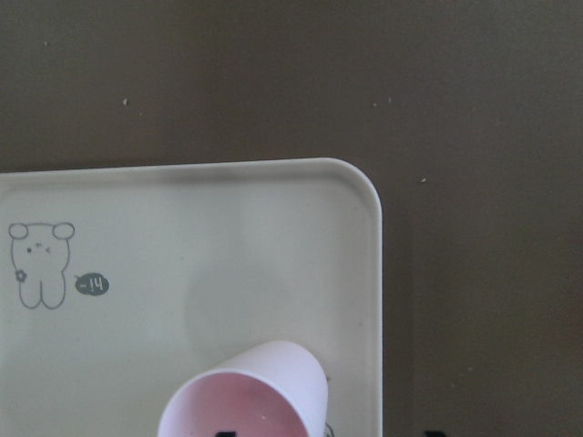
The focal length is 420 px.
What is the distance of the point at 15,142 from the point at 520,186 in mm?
350

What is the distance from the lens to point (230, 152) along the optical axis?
276 mm

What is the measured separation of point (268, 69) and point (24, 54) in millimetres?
196

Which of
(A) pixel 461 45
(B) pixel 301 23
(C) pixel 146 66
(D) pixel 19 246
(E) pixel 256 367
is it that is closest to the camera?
(E) pixel 256 367

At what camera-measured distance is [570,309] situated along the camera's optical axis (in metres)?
0.226

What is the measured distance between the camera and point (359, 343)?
25.3cm

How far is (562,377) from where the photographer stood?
22.7 cm

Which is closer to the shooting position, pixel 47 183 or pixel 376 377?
pixel 376 377

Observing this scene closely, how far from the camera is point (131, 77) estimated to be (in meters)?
0.294

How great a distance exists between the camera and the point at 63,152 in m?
0.309

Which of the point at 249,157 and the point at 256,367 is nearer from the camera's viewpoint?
the point at 256,367

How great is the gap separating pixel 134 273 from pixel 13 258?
105 mm

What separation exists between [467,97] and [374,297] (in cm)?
12.7

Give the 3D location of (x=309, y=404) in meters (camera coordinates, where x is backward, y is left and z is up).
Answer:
(-0.196, -0.008, -0.087)

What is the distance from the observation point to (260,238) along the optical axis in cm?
26.9

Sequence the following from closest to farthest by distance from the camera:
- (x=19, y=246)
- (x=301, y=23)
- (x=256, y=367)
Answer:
1. (x=256, y=367)
2. (x=301, y=23)
3. (x=19, y=246)

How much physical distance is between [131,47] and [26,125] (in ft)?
0.338

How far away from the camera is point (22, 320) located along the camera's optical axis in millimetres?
315

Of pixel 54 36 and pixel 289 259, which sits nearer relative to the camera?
pixel 289 259

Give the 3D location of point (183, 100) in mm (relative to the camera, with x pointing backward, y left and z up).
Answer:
(-285, 74, 79)

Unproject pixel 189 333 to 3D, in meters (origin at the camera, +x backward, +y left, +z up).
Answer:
(-0.281, 0.069, -0.078)

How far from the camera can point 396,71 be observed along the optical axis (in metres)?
0.250

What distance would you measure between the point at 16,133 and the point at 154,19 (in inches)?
5.45
